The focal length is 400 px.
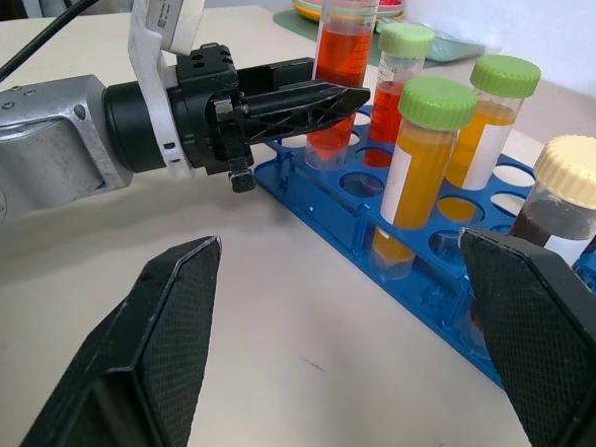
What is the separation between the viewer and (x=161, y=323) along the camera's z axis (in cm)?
6.5

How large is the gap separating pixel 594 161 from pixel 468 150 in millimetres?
106

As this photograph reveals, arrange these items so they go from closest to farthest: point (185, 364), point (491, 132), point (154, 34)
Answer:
point (185, 364) < point (154, 34) < point (491, 132)

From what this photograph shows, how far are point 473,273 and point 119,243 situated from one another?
0.225 metres

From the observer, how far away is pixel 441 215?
0.730ft

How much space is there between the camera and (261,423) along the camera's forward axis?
17.7 centimetres

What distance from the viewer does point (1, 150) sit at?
176 mm

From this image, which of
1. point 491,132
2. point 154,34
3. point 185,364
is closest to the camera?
point 185,364

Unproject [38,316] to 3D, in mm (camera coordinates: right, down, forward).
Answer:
(-138, 50, 212)

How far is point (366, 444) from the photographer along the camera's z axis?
173mm

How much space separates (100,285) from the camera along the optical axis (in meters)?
0.231

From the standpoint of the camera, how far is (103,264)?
0.243 metres

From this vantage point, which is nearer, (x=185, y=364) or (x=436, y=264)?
(x=185, y=364)

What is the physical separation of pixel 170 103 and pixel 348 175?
0.378ft

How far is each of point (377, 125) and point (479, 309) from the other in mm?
212

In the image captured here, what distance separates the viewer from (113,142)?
0.662 ft

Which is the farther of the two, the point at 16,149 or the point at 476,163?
the point at 476,163

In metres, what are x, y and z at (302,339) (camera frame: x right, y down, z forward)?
(0.002, 0.061, 0.212)

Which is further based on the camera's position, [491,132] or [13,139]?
[491,132]

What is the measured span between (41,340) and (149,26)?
16.1cm

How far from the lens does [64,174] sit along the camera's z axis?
0.195 m

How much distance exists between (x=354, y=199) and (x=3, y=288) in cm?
20.4

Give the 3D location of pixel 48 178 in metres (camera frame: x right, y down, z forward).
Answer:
(-0.120, -0.021, 0.191)
